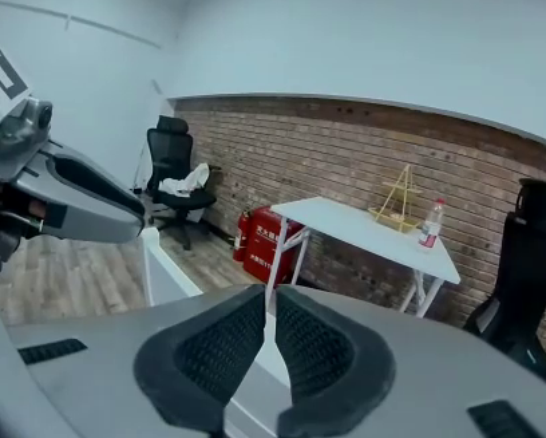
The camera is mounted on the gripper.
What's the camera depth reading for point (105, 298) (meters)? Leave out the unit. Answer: 1.00
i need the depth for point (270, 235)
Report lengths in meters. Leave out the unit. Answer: 1.47
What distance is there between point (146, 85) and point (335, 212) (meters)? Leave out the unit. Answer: 2.81
